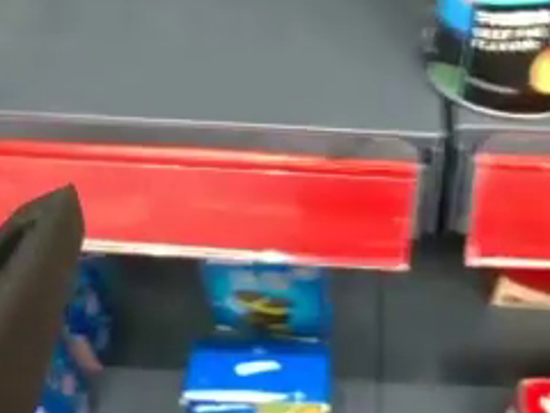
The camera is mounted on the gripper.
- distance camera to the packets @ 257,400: 0.49 m.
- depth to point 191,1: 0.30 m.
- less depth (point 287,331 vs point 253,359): Point 253,359.
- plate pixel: Not found.
